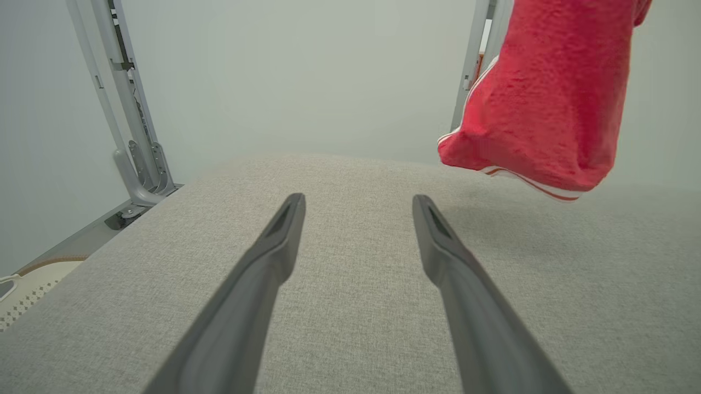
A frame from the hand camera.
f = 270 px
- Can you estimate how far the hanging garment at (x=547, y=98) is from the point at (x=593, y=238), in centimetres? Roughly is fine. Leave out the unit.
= 21
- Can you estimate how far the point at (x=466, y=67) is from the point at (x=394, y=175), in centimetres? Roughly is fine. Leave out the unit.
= 45
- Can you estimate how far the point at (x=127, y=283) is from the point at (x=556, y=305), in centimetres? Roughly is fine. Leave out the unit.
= 40
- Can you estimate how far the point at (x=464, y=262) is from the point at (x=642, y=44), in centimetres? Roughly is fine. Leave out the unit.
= 92
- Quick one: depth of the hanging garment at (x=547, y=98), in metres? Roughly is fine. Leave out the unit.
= 0.21
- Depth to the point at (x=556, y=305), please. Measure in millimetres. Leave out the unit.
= 232
